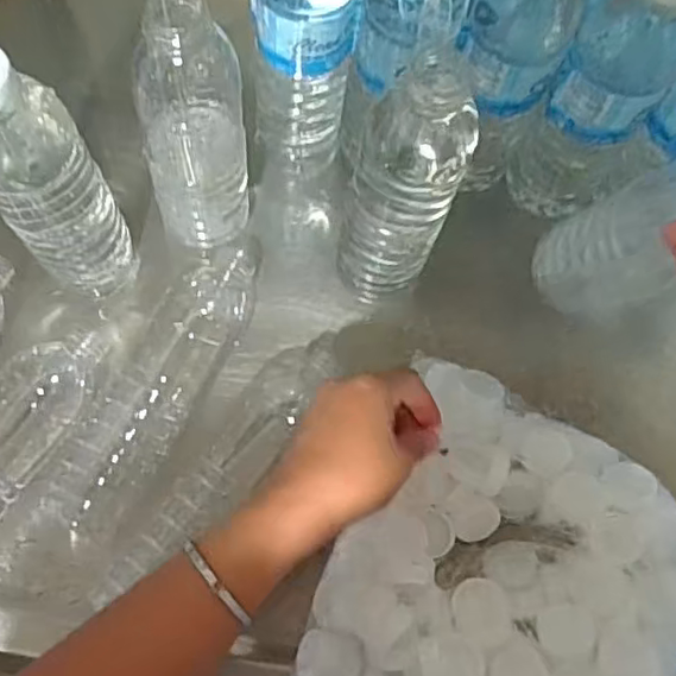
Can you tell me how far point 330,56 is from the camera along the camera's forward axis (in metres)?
0.463

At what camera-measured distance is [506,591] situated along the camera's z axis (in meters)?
0.441

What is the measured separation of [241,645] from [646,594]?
246 millimetres

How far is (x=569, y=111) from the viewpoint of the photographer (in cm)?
45.3

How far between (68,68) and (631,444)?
591 mm

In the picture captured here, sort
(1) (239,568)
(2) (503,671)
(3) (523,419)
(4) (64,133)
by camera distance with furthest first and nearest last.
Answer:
1. (3) (523,419)
2. (2) (503,671)
3. (4) (64,133)
4. (1) (239,568)

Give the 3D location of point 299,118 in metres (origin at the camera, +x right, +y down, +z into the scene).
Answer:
(-0.028, -0.158, 0.541)

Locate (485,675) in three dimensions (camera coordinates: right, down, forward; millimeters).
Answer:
(83, 190, 411)

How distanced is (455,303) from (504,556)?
18.7cm

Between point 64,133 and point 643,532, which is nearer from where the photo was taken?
point 64,133

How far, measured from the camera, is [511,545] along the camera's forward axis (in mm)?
457

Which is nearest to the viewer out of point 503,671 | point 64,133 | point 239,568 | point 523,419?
point 239,568

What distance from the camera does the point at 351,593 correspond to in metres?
0.425

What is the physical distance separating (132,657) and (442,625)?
187 millimetres

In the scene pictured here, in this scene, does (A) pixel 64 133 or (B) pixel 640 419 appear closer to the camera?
(A) pixel 64 133

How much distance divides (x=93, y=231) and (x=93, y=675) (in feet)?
0.918

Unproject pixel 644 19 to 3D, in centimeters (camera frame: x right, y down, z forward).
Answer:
(16.3, -16.9, 41.4)

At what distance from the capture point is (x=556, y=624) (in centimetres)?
42.8

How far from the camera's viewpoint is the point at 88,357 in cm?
47.7

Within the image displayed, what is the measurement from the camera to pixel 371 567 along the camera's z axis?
42.9cm

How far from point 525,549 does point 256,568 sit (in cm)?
19.3

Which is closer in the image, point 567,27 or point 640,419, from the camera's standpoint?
point 567,27

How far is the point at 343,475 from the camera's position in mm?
366
